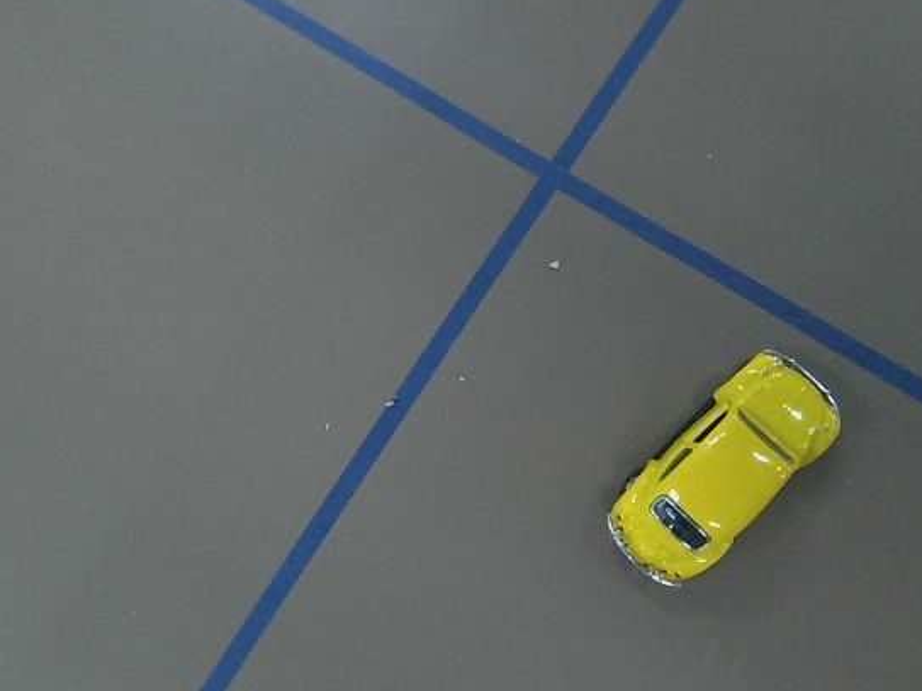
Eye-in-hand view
car visible:
Yep.
